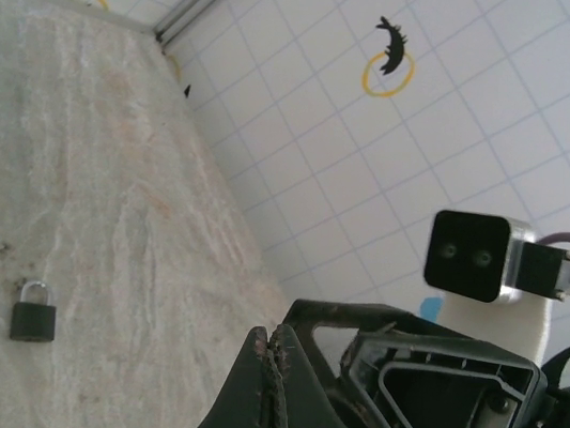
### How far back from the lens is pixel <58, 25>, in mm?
roughly 514 mm

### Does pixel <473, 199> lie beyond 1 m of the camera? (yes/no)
no

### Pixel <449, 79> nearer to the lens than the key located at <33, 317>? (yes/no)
no

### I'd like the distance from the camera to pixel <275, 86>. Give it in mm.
roughly 716 mm

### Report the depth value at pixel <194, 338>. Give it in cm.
roughly 47.3 cm

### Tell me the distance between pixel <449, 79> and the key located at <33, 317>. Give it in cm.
roughly 59.6 cm

